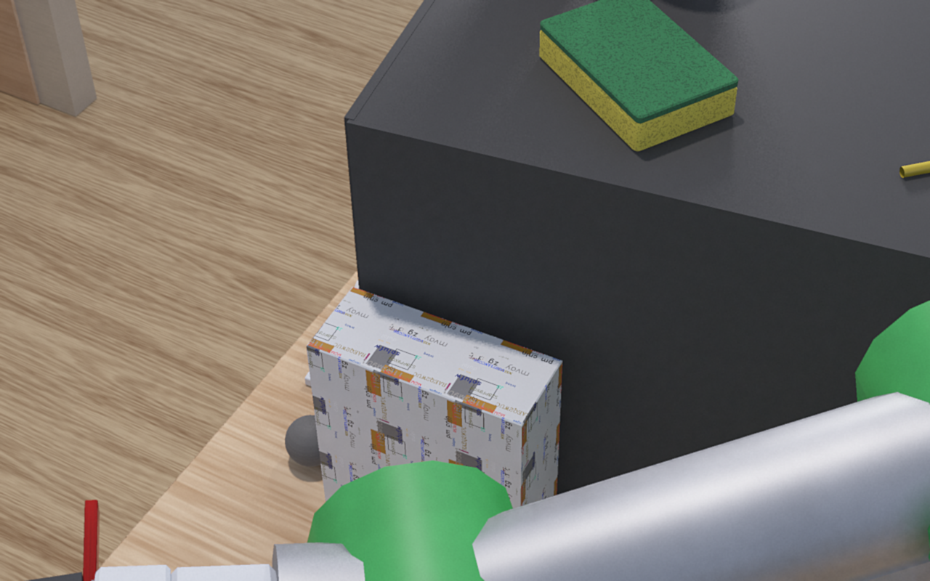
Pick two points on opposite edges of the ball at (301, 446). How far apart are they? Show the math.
Actual size ≈ 3.6 cm
Edges: (298, 418), (304, 466)
Apparent size = √((304 - 298)² + (466 - 418)²) = 48 px
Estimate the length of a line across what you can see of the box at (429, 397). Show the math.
Actual size ≈ 16.9 cm
Edges: (311, 393), (560, 402)
Apparent size = √((560 - 311)² + (402 - 393)²) = 249 px
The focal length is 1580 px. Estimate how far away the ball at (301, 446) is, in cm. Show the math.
Depth = focal length × actual size / apparent size = 1580 × 3.6 / 48 = 118.5 cm
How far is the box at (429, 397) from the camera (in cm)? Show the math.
Depth = focal length × actual size / apparent size = 1580 × 16.9 / 249 = 107.2 cm
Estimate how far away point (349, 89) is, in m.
2.920
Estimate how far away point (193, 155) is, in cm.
279.3
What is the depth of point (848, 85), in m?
1.002
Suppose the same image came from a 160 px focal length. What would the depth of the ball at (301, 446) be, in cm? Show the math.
Depth = focal length × actual size / apparent size = 160 × 3.6 / 48 = 12.0 cm
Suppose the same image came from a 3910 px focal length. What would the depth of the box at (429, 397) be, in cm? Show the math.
Depth = focal length × actual size / apparent size = 3910 × 16.9 / 249 = 265.4 cm
